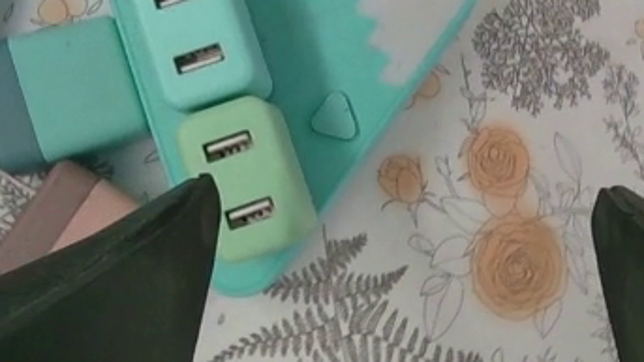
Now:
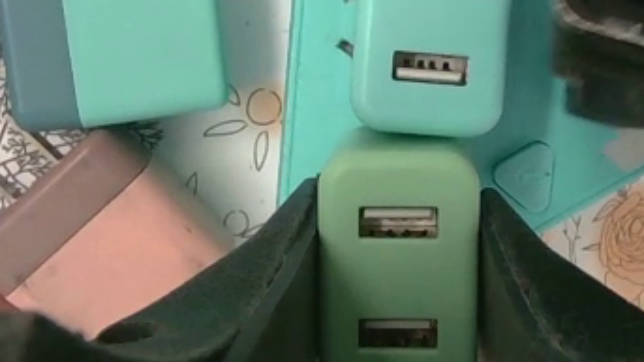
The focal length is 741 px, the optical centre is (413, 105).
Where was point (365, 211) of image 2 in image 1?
moved
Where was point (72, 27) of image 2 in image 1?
[27, 91]
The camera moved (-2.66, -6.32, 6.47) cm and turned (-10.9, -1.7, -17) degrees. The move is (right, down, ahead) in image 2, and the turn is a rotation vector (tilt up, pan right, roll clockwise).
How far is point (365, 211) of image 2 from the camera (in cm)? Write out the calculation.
Match in image 1: it moved, so can't triangulate
Depth ~ 11.3 cm
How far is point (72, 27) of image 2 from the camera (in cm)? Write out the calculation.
Match in image 1: (27, 91)
Lens distortion: small
With the camera's turn undone = (27, 91) rotated by (10.9, 1.7, 17) degrees = (83, -162)
Parallax in y = -162 - 27 = -189 px
Pixels from centre = -162 - 105 = -267 px
Depth = (focal length * move down - pixels from centre * move ahead) / parallax = (741 * (-6.32) - (-267) * 6.47) / (-189) = (-4683.12 - (-1727.49)) / (-189) = -2955.63 / (-189) = 15.6 cm
